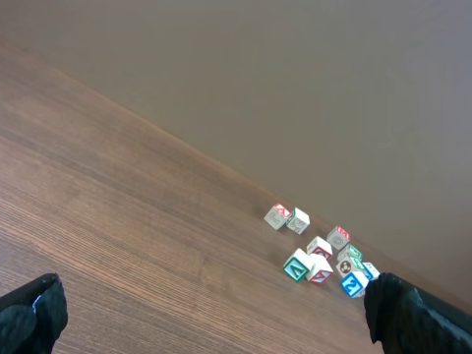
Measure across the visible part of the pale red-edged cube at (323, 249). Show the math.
True size ≈ 3.8 cm
Edge pixels: (310, 243), (332, 254)
Apparent size = √((332 − 310)² + (254 − 243)²) = 25 px
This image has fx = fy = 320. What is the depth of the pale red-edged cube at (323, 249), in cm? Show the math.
Distance = focal length × true size / apparent size = 320 × 3.8 / 25 = 48.6 cm
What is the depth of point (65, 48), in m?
0.563
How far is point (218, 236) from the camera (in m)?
0.436
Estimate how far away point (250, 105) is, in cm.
59.0
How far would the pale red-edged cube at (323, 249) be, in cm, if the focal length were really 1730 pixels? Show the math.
Distance = focal length × true size / apparent size = 1730 × 3.8 / 25 = 263.0 cm
